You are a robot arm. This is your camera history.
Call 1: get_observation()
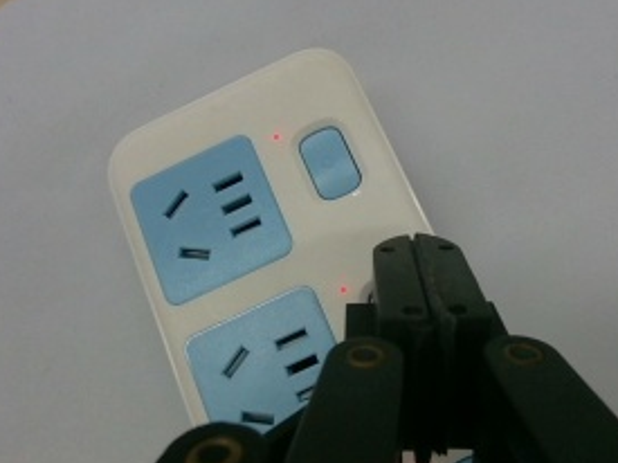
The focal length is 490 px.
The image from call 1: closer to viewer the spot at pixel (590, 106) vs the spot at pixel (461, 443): the spot at pixel (461, 443)
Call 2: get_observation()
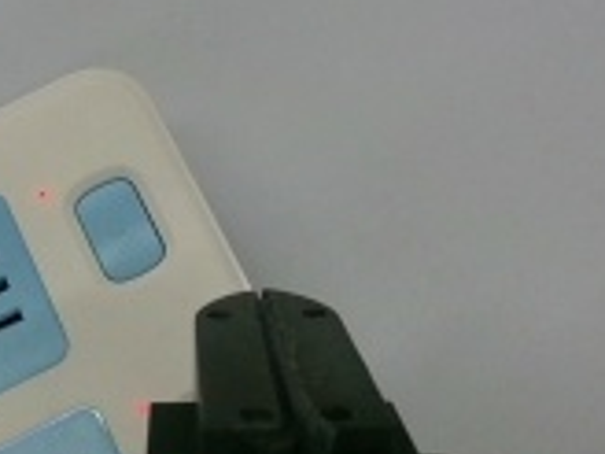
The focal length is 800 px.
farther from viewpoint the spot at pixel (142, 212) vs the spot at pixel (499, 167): the spot at pixel (499, 167)
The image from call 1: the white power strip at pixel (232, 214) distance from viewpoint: 12.4 centimetres
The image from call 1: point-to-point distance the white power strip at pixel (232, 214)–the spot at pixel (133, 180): 2.9 centimetres
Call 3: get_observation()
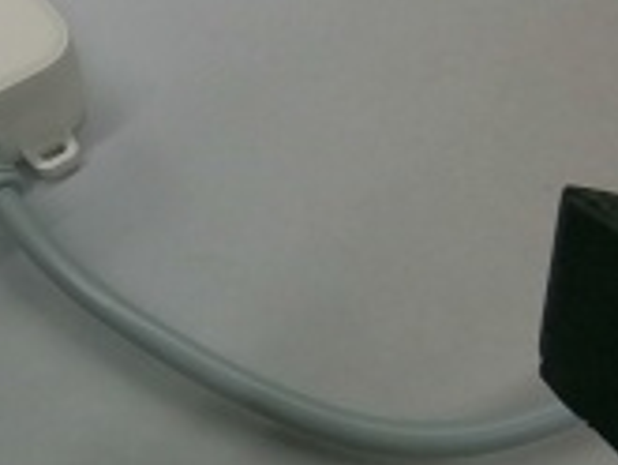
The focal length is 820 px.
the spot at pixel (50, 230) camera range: 19.4 centimetres
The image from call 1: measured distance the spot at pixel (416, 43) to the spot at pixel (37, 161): 13.3 centimetres
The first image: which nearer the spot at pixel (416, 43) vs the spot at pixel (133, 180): the spot at pixel (133, 180)
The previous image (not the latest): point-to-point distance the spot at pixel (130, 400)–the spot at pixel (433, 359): 6.4 centimetres
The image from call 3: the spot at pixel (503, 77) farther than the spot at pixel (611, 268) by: 14.1 centimetres
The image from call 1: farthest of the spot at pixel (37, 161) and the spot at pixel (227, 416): the spot at pixel (37, 161)
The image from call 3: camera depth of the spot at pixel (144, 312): 17.6 centimetres
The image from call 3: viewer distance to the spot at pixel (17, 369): 17.5 centimetres
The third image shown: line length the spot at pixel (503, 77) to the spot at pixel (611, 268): 15.0 centimetres
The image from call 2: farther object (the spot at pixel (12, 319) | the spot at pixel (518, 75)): the spot at pixel (518, 75)
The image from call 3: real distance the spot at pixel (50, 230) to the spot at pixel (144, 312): 3.8 centimetres
